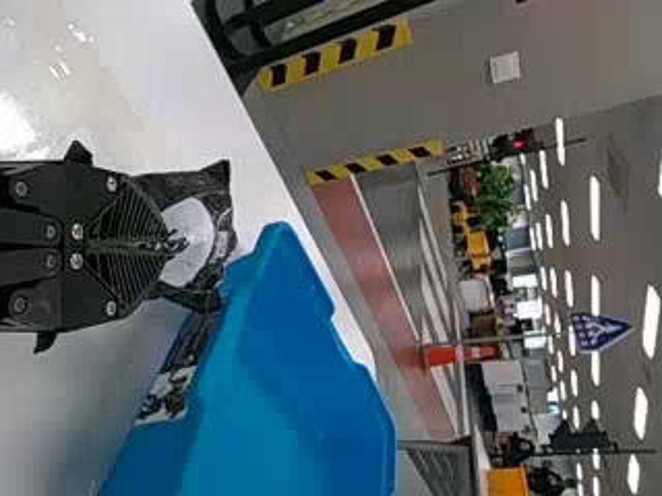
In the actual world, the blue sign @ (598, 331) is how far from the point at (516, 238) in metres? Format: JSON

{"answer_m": 4.14}

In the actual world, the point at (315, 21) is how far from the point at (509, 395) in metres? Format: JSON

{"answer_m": 6.85}

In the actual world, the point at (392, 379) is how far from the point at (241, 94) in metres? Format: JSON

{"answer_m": 2.67}

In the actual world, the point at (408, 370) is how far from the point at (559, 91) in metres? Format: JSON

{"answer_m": 2.90}

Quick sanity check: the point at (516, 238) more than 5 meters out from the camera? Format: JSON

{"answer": true}

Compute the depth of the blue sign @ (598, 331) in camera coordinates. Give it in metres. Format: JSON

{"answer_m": 4.45}

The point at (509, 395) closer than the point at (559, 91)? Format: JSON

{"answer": false}

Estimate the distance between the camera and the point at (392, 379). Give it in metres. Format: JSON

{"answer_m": 3.80}

